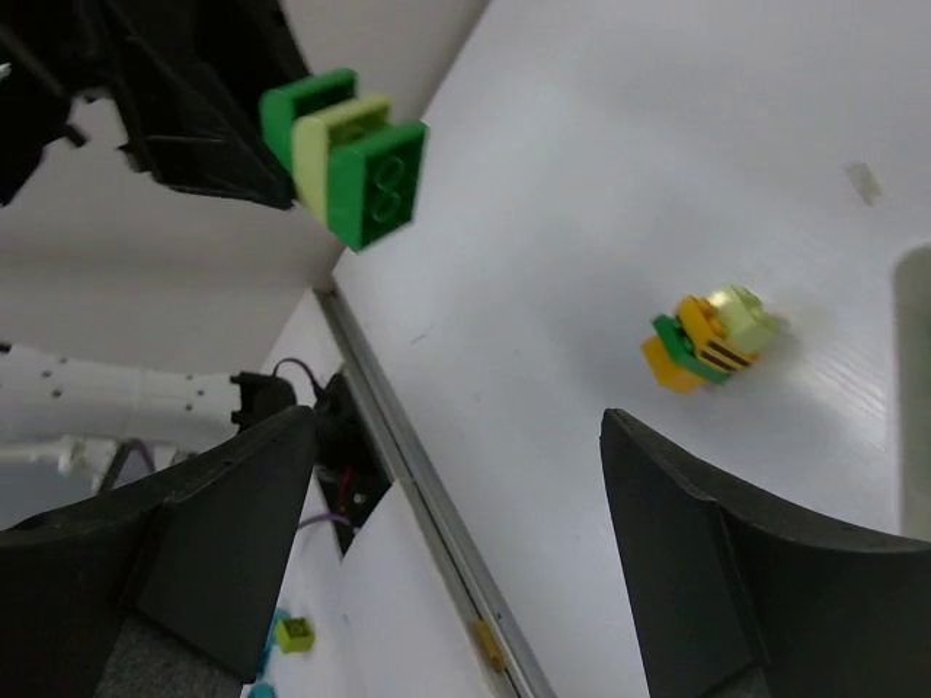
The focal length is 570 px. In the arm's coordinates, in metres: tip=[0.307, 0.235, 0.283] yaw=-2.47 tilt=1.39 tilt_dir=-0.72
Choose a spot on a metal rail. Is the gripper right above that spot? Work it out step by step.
Metal rail: at (424, 502)
Spot straight below the gripper: (800, 521)
Offset right in the image ≈ -0.336 m
Offset up in the image ≈ 0.053 m
Image right, in the arm's axes = (cos(yaw), sin(yaw)) = (cos(-2.47), sin(-2.47)) = (-0.783, -0.622)
Image up, in the arm's axes = (-sin(yaw), cos(yaw)) = (0.622, -0.783)
Move = offset right · image right + offset up · image up = -0.336 · (-0.783, -0.622) + 0.053 · (0.622, -0.783) = (0.296, 0.167) m
New position = tip + move = (0.307, 0.235) + (0.296, 0.167) = (0.603, 0.402) m
Distance to move = √(0.296² + 0.167²) = 0.340 m
Lined up (within 0.02 m)? 0.340 ≥ 0.02, so no
